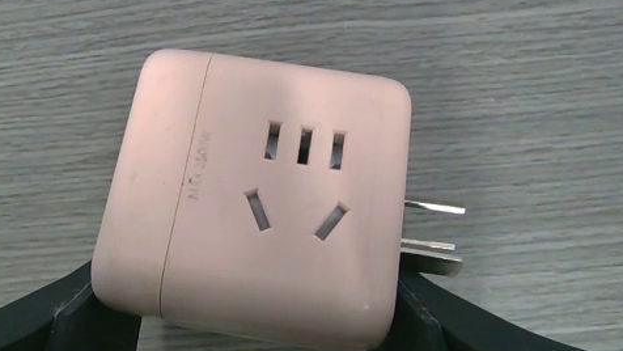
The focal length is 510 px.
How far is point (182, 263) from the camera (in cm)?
9.4
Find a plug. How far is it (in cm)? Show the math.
Location: (254, 211)
Edge pixels: (115, 173), (403, 221)
Size in the image = sqrt((403 - 115)**2 + (221 - 173)**2) = 292 px
Physical size ~ 5.6 cm
Depth = focal length * physical size / size in the image = 510 * 5.6 / 292 = 9.8 cm
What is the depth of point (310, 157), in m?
0.10
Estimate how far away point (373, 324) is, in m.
0.09
